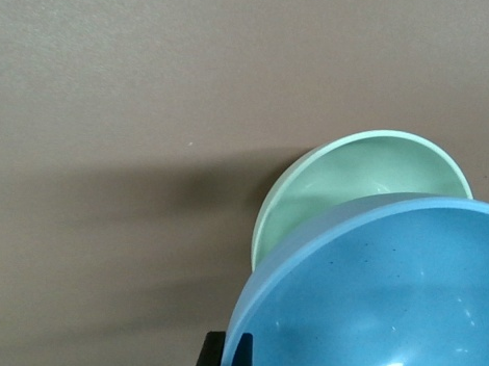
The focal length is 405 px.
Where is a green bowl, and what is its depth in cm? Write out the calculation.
Position in the image: (359, 182)
Endpoints: (257, 218), (448, 154)
Span in the image = sqrt((448 - 257)^2 + (218 - 154)^2) = 201 px
True span ≈ 11.1 cm
Distance from the camera = focal length * true span / span in the image = 405 * 11.1 / 201 = 22.4 cm
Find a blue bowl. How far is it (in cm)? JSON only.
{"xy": [413, 320], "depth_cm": 17.9}
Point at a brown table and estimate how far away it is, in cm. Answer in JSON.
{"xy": [83, 107], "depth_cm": 21.4}
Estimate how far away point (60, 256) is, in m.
0.23
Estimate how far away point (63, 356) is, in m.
0.24
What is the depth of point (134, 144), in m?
0.23
